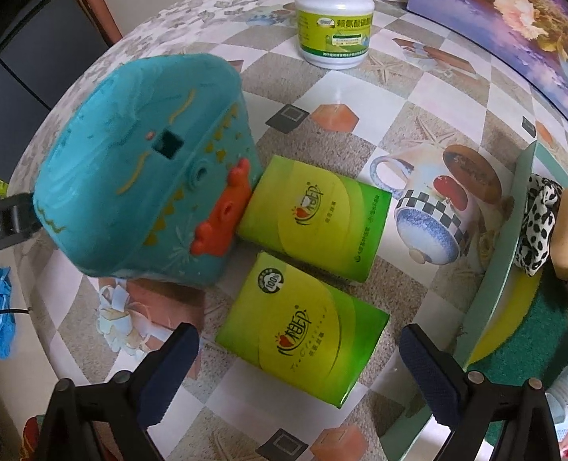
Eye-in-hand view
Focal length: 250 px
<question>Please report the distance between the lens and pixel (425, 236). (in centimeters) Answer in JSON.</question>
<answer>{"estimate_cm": 12.0}</answer>
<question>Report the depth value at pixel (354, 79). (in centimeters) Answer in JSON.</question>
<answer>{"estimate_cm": 16.3}</answer>
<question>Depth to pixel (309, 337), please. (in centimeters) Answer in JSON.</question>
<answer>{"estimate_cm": 9.0}</answer>
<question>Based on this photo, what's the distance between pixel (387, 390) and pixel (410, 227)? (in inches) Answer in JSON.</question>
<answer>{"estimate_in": 3.5}</answer>
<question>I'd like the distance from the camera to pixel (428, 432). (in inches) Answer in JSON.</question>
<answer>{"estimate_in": 3.3}</answer>
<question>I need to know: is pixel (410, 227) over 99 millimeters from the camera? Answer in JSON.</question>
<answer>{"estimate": true}</answer>
